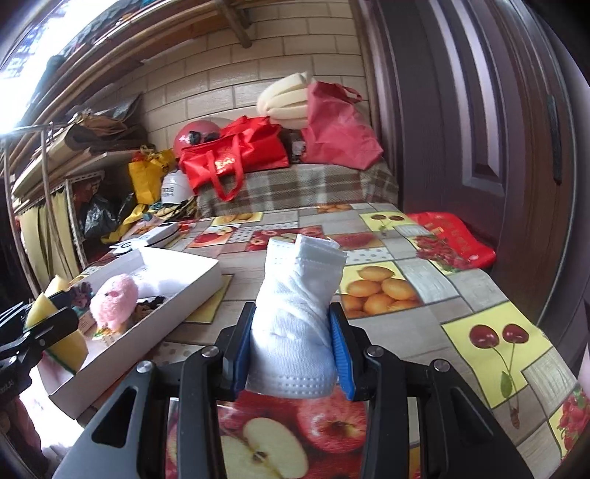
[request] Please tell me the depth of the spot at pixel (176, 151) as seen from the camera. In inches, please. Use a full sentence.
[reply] Looking through the camera, the spot at pixel (176, 151) is about 34.2 in away.
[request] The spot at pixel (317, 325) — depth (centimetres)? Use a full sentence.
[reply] The estimated depth of the spot at pixel (317, 325) from the camera is 9.9 cm.
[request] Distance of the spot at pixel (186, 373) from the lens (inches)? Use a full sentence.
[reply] From where the picture was taken, the spot at pixel (186, 373) is about 2.5 in away.
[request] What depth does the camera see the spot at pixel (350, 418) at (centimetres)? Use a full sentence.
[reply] The spot at pixel (350, 418) has a depth from the camera of 13.1 cm.
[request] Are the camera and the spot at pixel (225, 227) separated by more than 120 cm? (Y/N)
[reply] N
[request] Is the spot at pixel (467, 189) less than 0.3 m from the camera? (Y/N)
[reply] N
